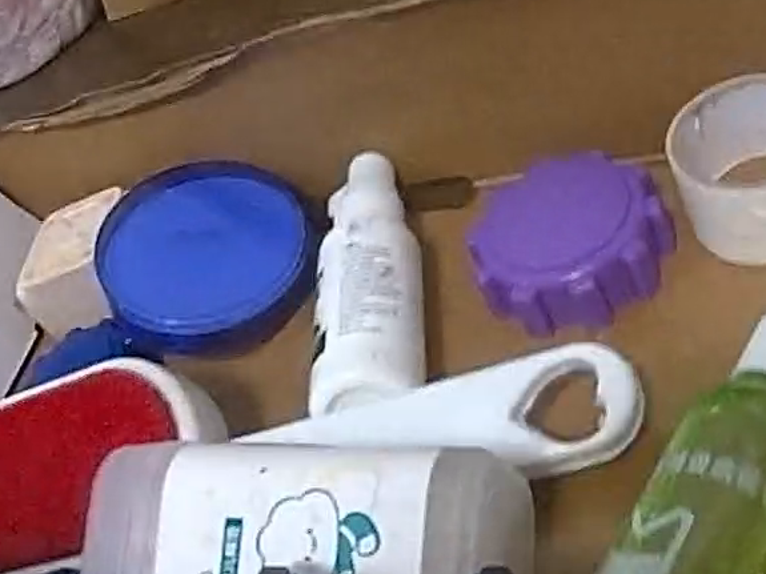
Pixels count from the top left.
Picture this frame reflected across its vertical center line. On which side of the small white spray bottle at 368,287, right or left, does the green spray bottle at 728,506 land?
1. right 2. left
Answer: 2. left
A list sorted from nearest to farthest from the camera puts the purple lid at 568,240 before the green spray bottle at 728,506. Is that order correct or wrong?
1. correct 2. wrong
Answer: 2. wrong
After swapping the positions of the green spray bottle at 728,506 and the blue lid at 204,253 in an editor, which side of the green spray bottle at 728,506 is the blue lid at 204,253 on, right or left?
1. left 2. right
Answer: 2. right
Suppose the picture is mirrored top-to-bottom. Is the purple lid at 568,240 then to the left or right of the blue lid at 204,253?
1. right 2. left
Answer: 1. right
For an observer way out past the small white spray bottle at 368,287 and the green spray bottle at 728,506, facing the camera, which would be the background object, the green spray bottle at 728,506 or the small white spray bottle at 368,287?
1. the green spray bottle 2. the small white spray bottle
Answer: 1. the green spray bottle
